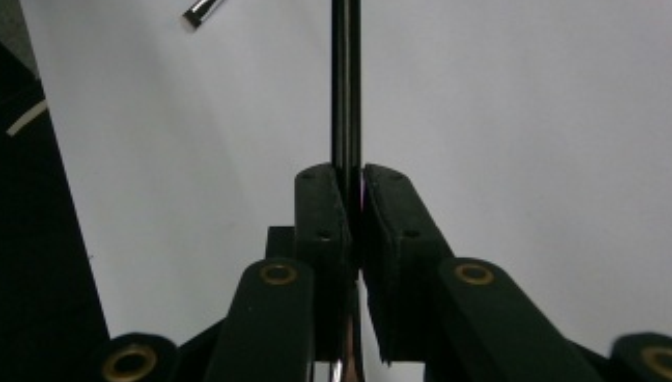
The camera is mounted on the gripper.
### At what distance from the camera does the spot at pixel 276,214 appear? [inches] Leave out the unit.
8.3

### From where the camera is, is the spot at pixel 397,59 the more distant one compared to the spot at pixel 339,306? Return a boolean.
True

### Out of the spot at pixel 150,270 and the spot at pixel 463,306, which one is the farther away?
spot at pixel 150,270

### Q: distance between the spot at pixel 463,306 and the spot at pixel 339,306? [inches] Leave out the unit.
0.9

